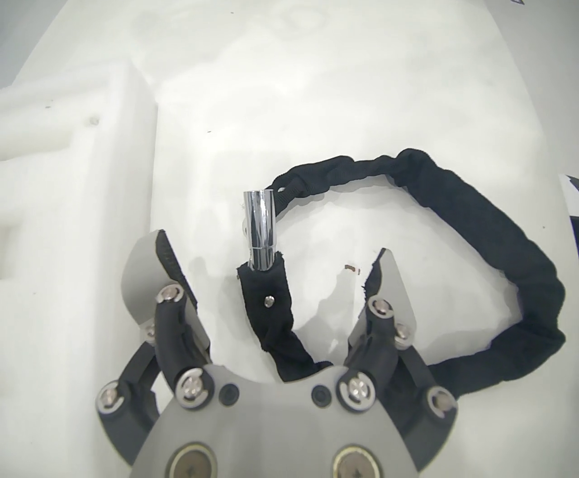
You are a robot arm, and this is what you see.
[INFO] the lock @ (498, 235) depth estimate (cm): 14.0
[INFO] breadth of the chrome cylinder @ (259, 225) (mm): 18
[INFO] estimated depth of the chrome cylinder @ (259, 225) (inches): 5.0
